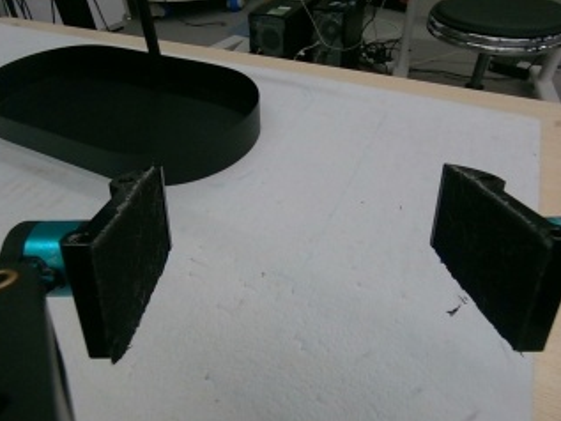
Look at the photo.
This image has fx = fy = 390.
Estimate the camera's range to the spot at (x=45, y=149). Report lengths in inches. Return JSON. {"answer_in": 12.5}
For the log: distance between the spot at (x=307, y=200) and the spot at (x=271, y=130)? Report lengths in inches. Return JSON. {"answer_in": 3.9}
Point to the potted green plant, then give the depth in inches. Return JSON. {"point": null, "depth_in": null}
